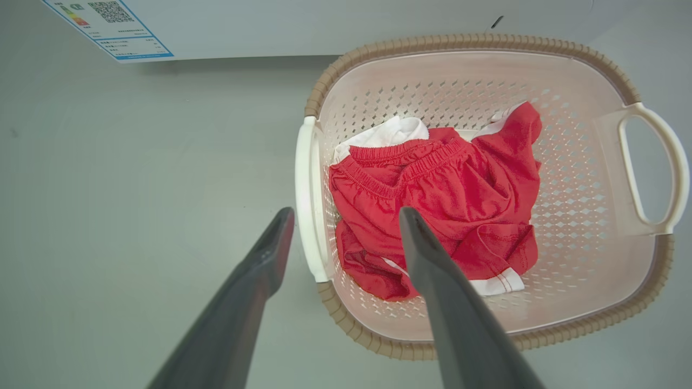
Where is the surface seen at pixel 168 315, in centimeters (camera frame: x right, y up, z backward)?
(-19.9, -12.2, -28.8)

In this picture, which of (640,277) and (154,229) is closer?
(640,277)

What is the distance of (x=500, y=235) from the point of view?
0.861ft

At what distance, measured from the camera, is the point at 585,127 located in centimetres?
25.3

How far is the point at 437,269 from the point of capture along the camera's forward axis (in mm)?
77

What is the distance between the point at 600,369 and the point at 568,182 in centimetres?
26.9

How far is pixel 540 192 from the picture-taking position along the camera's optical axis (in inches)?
12.04

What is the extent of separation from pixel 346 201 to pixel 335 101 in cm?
9.3

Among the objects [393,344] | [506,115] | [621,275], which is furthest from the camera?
[506,115]

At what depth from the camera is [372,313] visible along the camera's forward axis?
0.222 metres

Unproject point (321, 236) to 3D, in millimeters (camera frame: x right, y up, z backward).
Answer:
(-16, -20, -174)

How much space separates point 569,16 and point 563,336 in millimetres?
343

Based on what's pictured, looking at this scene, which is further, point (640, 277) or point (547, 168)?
point (547, 168)

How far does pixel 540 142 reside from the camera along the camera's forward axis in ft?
0.968

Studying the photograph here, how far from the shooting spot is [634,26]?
0.408m

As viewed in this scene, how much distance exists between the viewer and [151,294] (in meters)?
0.290

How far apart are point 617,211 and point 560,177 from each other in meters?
0.062

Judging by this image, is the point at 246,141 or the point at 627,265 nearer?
the point at 627,265

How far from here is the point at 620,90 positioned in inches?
8.62

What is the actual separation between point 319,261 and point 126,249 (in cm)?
26.9

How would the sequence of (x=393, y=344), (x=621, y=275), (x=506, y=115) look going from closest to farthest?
(x=393, y=344)
(x=621, y=275)
(x=506, y=115)

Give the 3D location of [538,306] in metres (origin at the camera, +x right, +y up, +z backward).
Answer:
(0.164, -0.086, -0.222)

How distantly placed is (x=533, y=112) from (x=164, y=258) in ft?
1.425
